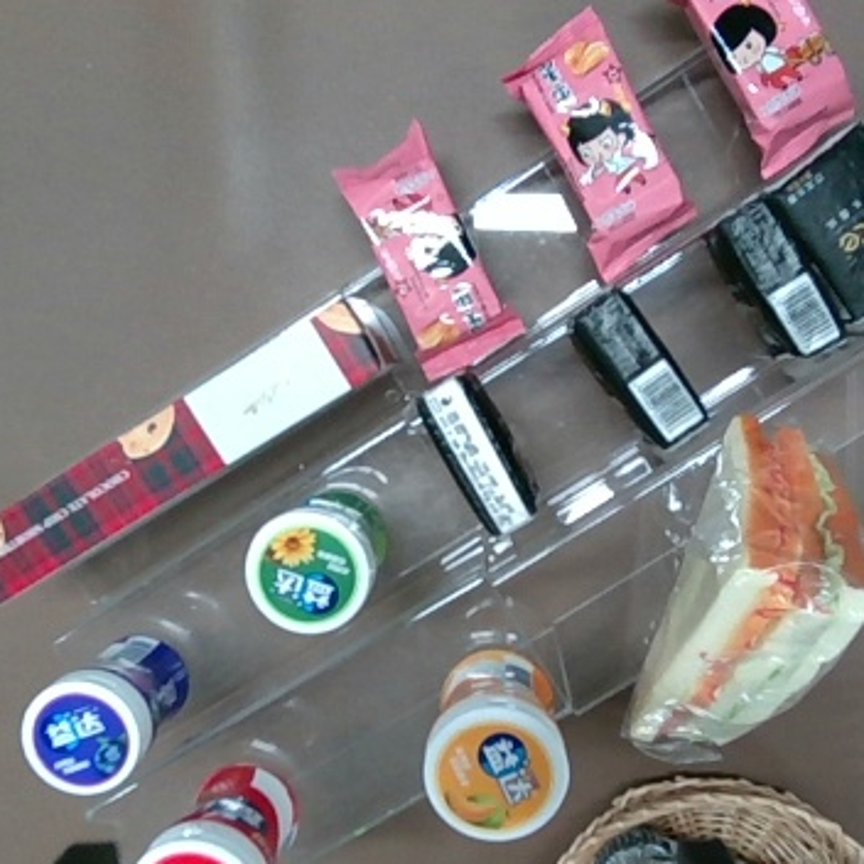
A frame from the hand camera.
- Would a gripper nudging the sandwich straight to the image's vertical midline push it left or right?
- left
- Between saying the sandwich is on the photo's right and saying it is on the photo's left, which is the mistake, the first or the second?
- the second
